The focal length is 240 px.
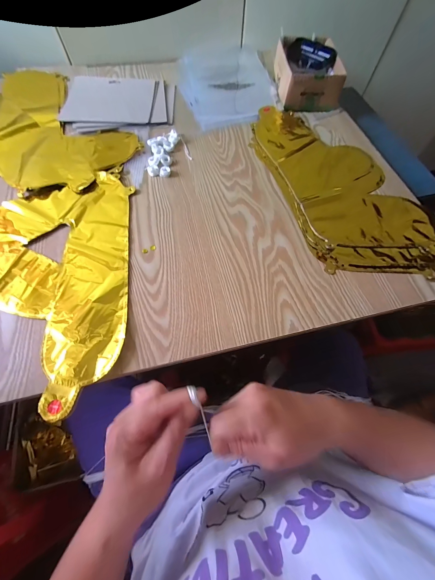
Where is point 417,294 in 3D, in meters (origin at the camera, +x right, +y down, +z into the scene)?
(0.304, 0.006, 0.371)

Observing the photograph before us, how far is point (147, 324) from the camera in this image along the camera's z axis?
34.3 centimetres

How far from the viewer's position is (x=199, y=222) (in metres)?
0.43

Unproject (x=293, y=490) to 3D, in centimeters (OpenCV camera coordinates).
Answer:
(7.5, 19.9, 24.2)

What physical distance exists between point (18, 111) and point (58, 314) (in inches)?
21.46

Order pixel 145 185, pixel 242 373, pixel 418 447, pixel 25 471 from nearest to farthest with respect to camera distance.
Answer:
pixel 418 447
pixel 145 185
pixel 25 471
pixel 242 373

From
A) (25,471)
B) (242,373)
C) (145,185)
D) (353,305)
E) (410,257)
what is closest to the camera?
(353,305)

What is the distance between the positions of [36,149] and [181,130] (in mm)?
302

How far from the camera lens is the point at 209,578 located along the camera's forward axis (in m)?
0.18

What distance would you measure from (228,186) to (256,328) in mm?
286

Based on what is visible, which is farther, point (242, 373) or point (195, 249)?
point (242, 373)

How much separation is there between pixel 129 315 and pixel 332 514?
0.30 metres

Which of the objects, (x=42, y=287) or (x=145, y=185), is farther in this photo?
(x=145, y=185)

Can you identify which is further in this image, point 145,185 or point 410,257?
point 145,185

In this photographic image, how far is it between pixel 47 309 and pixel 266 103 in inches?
25.41

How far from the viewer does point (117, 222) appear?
42.2cm

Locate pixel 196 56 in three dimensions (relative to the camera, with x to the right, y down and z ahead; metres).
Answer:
(-0.059, -0.660, 0.690)

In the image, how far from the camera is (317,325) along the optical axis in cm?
34.4

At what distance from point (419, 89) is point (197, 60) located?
1.25 meters

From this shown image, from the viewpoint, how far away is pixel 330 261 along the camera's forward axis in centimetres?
39.5

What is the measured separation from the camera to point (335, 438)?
226 mm

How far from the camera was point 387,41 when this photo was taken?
2.529ft

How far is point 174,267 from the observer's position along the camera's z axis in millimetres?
387
